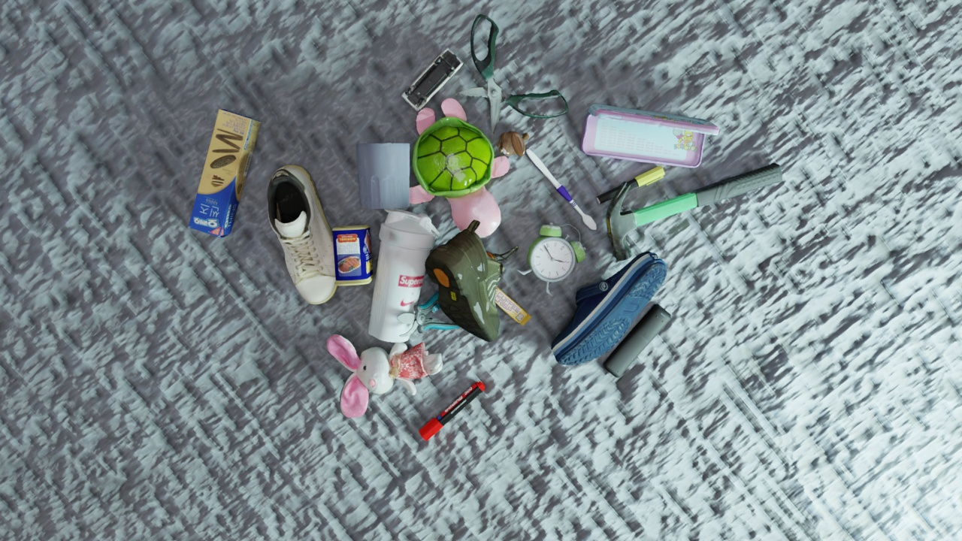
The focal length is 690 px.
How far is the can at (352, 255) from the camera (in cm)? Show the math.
Edge pixels: (350, 226), (355, 285)
Real span across the line of sight ≈ 10.0 cm
Span in the image = √((355 - 350)² + (285 - 226)²) = 59 px
Depth = focal length × real span / span in the image = 690 × 10.0 / 59 = 116.9 cm
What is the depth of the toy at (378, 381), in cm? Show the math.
Edge pixels: (331, 355), (441, 355)
Real span across the line of sight ≈ 19.1 cm
Span in the image = 441 - 331 = 110 px
Depth = focal length × real span / span in the image = 690 × 19.1 / 110 = 119.8 cm
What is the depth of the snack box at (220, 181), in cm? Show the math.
Edge pixels: (240, 115), (208, 234)
Real span across the line of sight ≈ 20.6 cm
Span in the image = √((240 - 208)² + (234 - 115)²) = 123 px
Depth = focal length × real span / span in the image = 690 × 20.6 / 123 = 115.6 cm
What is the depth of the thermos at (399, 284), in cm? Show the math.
Edge pixels: (413, 213), (383, 341)
Real span across the line of sight ≈ 22.6 cm
Span in the image = √((413 - 383)² + (341 - 213)²) = 131 px
Depth = focal length × real span / span in the image = 690 × 22.6 / 131 = 119.0 cm
